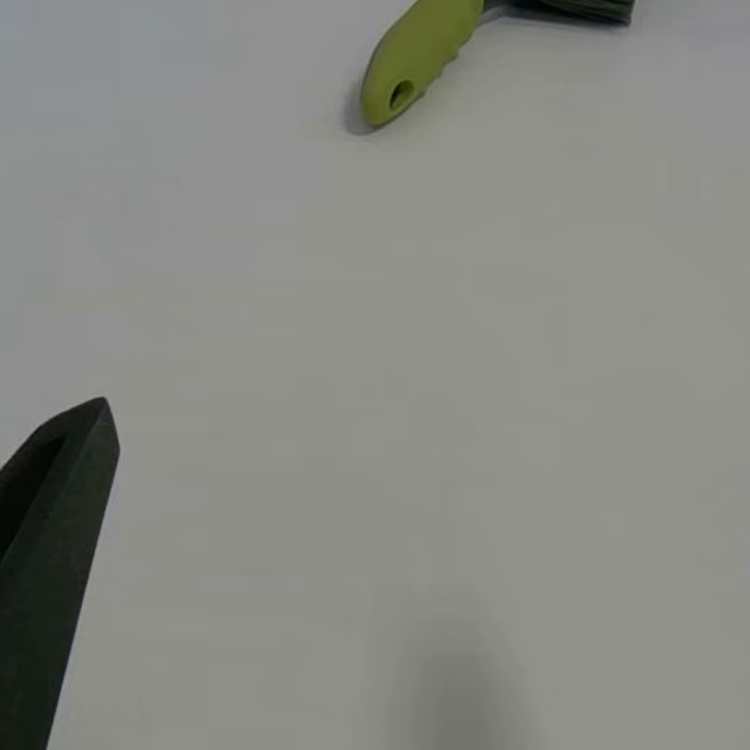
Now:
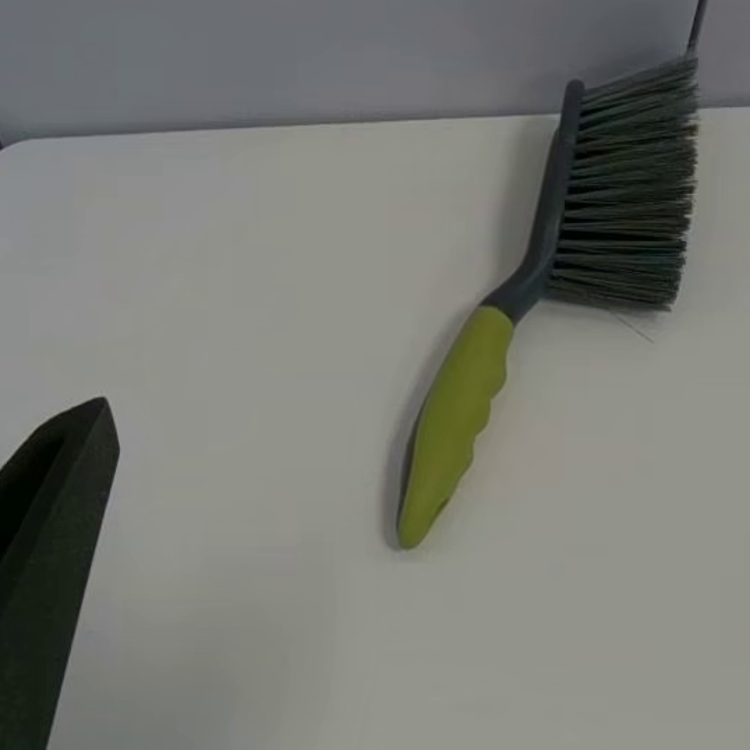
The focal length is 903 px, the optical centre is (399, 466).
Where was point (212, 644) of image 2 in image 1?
[148, 189]
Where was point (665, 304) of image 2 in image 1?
[623, 20]
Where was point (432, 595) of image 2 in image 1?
[385, 167]
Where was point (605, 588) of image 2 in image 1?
[563, 168]
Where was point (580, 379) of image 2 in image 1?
[540, 59]
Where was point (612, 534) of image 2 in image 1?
[570, 139]
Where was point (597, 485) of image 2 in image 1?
[555, 113]
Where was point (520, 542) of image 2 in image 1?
[477, 140]
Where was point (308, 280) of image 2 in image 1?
[281, 3]
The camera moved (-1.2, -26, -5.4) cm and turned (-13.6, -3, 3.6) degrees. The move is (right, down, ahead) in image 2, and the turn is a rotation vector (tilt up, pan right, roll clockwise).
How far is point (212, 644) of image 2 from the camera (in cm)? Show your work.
Match in image 1: (148, 189)
Lens distortion: small
Corrected for the turn = (148, 189) rotated by (13.6, 3, -3.6) degrees = (149, -45)
Shift in y = -45 - 644 = -689 px
Pixels from centre = -45 - 466 = -511 px
Depth = (focal length * move down - pixels from centre * move ahead) / shift = (903 * (-26) - (-511) * (-5.4)) / (-689) = (-23478 - 2759.4) / (-689) = -26237.4 / (-689) = 38.1 cm
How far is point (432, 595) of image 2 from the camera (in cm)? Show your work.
Match in image 1: (385, 167)
Lens distortion: small
Corrected for the turn = (385, 167) rotated by (13.6, 3, -3.6) degrees = (405, -96)
Shift in y = -96 - 595 = -691 px
Pixels from centre = -96 - 466 = -562 px
Depth = (focal length * move down - pixels from centre * move ahead) / shift = (903 * (-26) - (-562) * (-5.4)) / (-691) = (-23478 - 3034.8) / (-691) = -26512.8 / (-691) = 38.4 cm
